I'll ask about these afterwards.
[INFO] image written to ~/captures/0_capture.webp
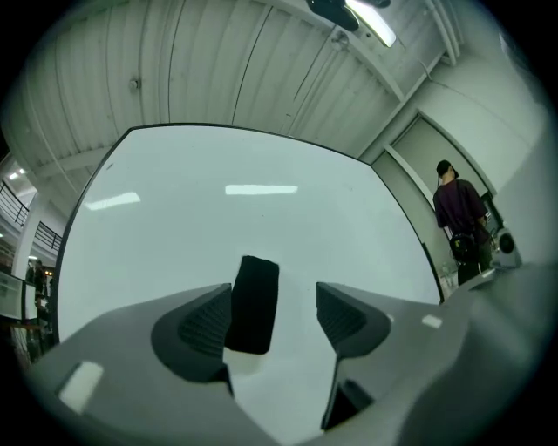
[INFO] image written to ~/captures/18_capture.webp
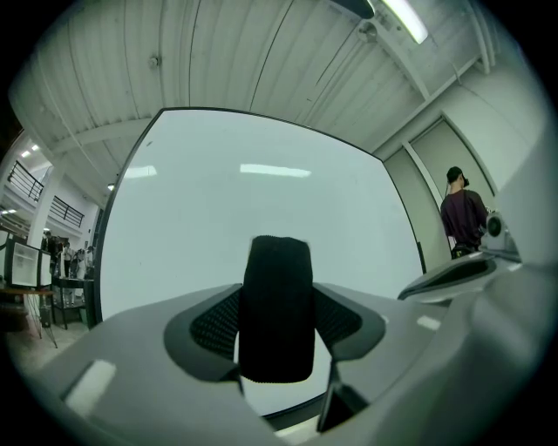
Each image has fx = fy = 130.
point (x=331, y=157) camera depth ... 43.0 cm
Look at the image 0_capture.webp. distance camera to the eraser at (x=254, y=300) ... 14.6 cm
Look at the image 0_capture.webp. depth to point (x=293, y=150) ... 38.2 cm
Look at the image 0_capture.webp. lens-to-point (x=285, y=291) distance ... 16.8 cm
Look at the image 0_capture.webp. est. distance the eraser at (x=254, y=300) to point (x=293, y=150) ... 40.6 cm
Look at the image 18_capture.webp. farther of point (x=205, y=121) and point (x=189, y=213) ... Point (x=205, y=121)
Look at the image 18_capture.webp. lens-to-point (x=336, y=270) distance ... 27.7 cm
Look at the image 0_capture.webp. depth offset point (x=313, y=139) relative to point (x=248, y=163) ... 126.6 cm
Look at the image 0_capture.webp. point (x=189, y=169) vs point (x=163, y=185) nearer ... Point (x=163, y=185)
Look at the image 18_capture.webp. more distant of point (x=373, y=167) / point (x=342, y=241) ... Point (x=373, y=167)
